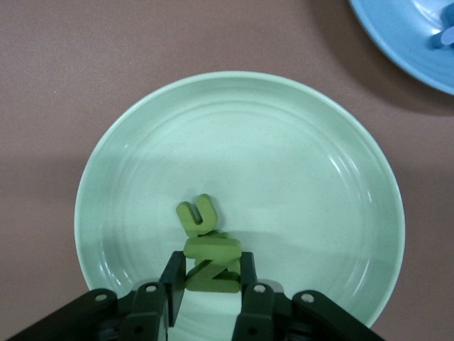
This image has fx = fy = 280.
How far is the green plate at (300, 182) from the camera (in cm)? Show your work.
Real size ≈ 18.4 cm
Edge pixels: (84, 172), (402, 210)
Apparent size = √((402 - 84)² + (210 - 172)²) = 320 px
Depth = focal length × real size / apparent size = 280 × 18.4 / 320 = 16.1 cm
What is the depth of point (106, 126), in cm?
18.5
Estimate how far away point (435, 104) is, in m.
0.167
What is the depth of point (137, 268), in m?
0.194
